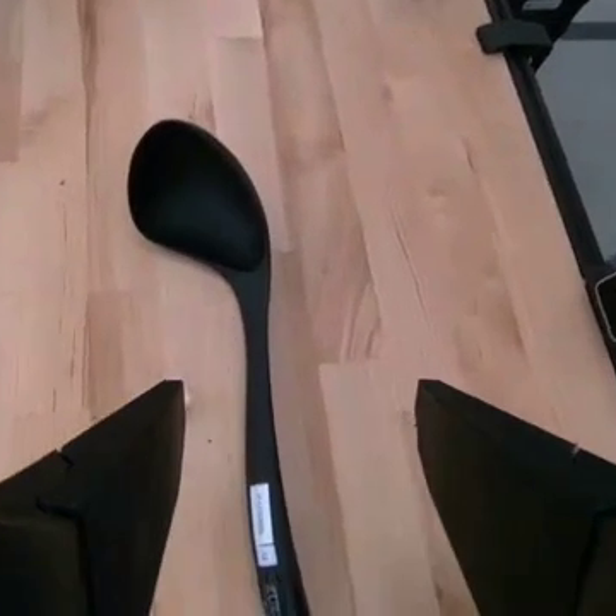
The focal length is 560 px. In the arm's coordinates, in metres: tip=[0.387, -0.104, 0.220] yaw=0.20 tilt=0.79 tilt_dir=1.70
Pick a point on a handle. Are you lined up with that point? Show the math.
Handle: pixel (272, 538)
Where the gripper would land if it went straight down: (245, 511)
Error right in the image ≈ 0.013 m
Error up in the image ≈ -0.014 m
Image right, in the arm's axes = (cos(yaw), sin(yaw)) = (cos(0.20), sin(0.20)) = (0.980, 0.199)
Image up, in the arm's axes = (-sin(yaw), cos(yaw)) = (-0.199, 0.980)
Move = error right × image right + error up × image up = 0.013 × (0.980, 0.199) + (-0.014) × (-0.199, 0.980) = (0.016, -0.011) m
Goal = tip + move = (0.387, -0.104) + (0.016, -0.011) = (0.403, -0.115) m
Length of the move = √(0.016² + (-0.011)²) = 0.019 m
Lined up (within 0.02 m)? 0.019 < 0.02, so yes
